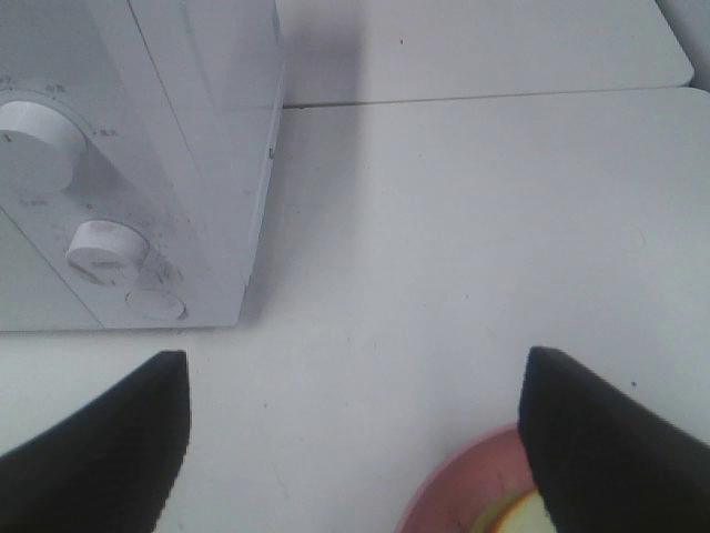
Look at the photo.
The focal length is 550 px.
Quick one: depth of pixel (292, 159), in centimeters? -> About 49.8 centimeters.
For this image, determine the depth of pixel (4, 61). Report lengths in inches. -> About 8.6 inches.
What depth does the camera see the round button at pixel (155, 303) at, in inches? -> About 13.9 inches.
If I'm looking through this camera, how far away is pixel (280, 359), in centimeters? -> About 37.5 centimeters.
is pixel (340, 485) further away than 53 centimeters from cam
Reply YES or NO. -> NO.
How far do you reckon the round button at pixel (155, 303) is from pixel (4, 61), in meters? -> About 0.174 meters.
